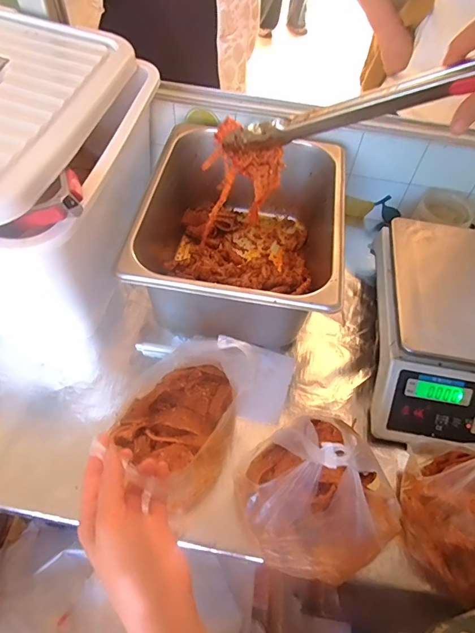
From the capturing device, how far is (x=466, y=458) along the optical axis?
46.7 cm

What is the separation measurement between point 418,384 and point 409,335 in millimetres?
60

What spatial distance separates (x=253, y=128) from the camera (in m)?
0.408

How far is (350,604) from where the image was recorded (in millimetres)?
462

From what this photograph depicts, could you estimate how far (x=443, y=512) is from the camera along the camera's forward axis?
0.432 meters

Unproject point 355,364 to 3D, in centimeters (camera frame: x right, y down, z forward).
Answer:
(16.6, 6.8, 57.8)

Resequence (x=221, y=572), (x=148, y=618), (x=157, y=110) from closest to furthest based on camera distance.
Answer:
1. (x=148, y=618)
2. (x=221, y=572)
3. (x=157, y=110)

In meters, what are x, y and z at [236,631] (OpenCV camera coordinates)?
(-0.002, 0.380, 0.494)

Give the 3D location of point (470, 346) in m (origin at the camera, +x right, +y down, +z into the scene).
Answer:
(0.268, 0.034, 0.471)

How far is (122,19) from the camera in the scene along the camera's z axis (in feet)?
2.357

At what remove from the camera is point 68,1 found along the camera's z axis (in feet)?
2.342

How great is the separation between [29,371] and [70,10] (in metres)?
0.633

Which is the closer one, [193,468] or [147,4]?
[193,468]

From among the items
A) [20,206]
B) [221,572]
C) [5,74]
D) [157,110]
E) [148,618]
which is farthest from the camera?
[157,110]

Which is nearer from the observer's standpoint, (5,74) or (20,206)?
(20,206)

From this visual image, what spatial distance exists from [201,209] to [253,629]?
0.620 meters

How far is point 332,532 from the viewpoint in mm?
396

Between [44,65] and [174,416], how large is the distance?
462mm

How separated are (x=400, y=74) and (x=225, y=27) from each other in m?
0.456

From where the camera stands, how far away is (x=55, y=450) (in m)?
0.483

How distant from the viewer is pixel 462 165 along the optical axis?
648mm

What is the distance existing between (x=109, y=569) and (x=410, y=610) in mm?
349

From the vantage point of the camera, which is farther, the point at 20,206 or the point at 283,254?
the point at 283,254
